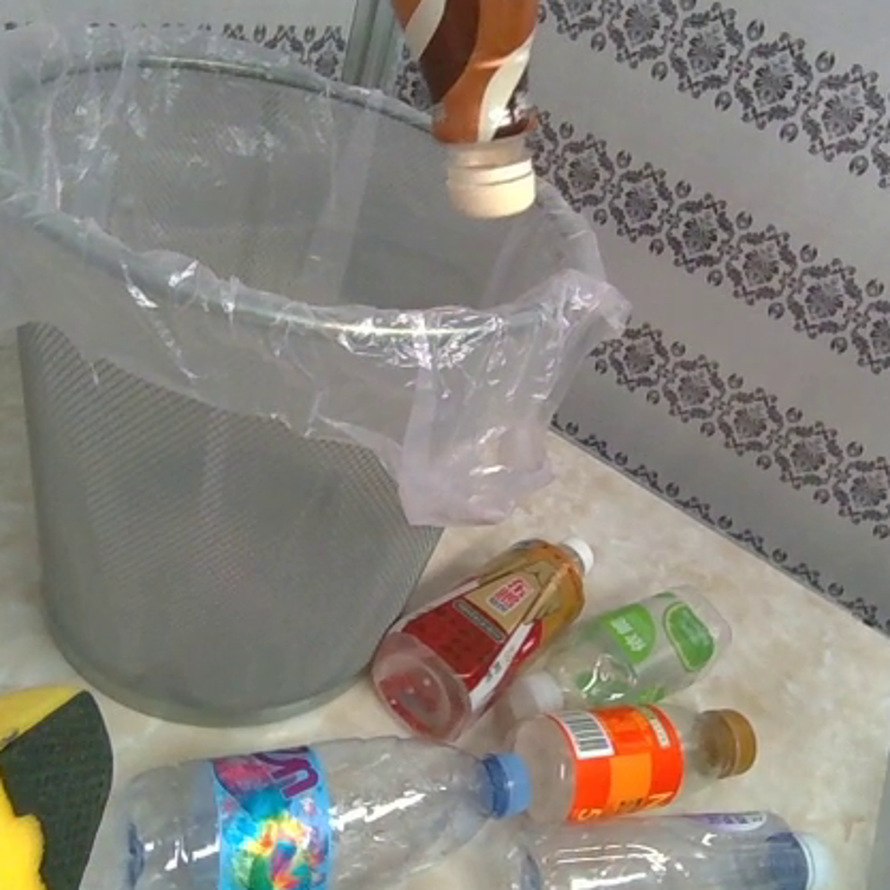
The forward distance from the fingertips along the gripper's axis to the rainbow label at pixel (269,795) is 18.3 cm.
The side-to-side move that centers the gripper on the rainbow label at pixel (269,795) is 10.7 cm left.
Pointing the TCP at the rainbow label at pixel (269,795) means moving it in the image down.
